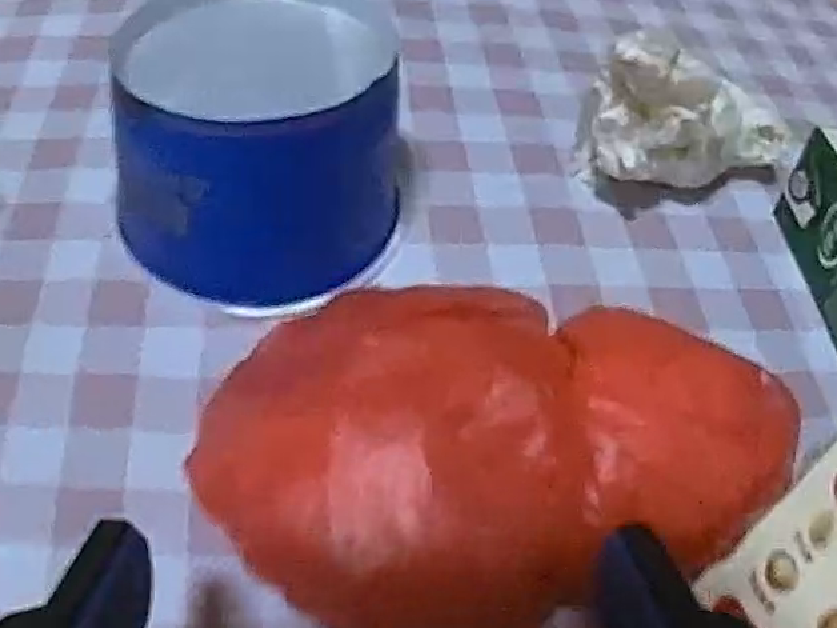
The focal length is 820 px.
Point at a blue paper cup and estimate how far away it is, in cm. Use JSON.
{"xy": [253, 88], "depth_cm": 17.3}
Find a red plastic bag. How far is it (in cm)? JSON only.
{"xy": [424, 462], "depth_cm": 11.9}
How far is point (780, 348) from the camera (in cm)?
20.2
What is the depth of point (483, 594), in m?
0.117
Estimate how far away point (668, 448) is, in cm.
13.0
